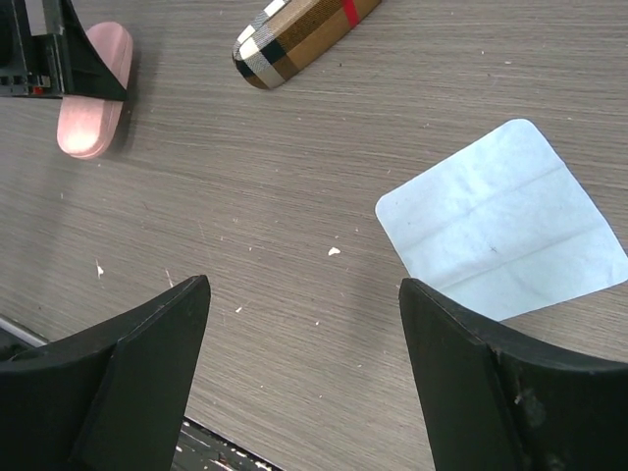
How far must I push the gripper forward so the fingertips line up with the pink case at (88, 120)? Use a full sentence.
The along-axis distance from the fingertips to the pink case at (88, 120) works out to 27.2 centimeters.

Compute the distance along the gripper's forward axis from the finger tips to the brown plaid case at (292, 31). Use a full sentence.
Counting only the direction the gripper points, the brown plaid case at (292, 31) is ahead of the jaw tips by 25.6 centimeters.

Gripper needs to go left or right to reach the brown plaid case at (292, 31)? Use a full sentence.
Measured against the claw, the brown plaid case at (292, 31) lies left.

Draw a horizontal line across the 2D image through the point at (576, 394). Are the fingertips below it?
No.

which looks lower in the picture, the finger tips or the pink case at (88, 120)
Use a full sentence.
The finger tips are lower in the picture.

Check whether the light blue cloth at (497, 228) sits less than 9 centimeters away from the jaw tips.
No.

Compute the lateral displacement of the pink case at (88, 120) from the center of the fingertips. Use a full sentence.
The lateral shift required before the jaws line up with the pink case at (88, 120) is 22.9 centimeters left.

